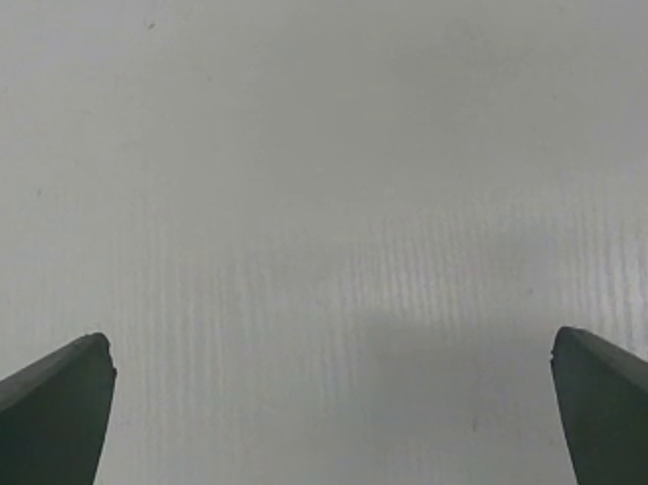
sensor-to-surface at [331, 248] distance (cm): 30
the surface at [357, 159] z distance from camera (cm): 30
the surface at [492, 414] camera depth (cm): 28
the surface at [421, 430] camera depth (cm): 29
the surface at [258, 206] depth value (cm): 31
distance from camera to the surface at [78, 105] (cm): 34
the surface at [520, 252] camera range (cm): 28
